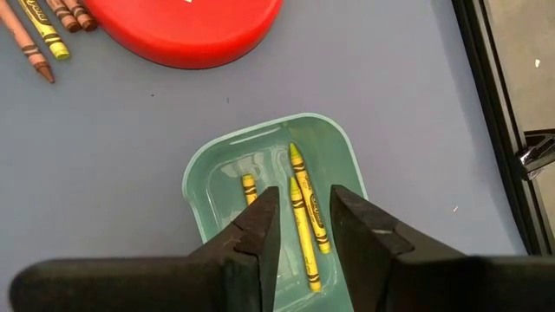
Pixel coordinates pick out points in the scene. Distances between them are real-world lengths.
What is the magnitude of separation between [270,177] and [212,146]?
0.075 metres

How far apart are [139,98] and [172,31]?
52 millimetres

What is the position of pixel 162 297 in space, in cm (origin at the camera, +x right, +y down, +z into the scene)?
(-1.5, 1.9, 3.7)

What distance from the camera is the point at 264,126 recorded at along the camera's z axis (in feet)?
0.520

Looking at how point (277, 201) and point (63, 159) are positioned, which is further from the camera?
point (63, 159)

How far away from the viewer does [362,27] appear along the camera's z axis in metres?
0.249

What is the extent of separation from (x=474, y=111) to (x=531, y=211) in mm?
112

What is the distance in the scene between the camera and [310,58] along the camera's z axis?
0.768ft

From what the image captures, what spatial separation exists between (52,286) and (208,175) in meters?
0.170

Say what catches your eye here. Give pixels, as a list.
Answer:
- teal tray (201, 180)

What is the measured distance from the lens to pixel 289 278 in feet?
0.712

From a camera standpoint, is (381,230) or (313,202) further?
(313,202)

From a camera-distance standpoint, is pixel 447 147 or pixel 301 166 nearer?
pixel 301 166

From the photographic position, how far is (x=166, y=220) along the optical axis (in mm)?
199

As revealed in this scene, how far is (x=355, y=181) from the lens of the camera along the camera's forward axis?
0.577 ft

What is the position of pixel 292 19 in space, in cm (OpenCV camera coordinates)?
(1.3, -11.3, 23.2)

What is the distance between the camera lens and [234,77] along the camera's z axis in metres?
0.217

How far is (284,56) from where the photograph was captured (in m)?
0.228
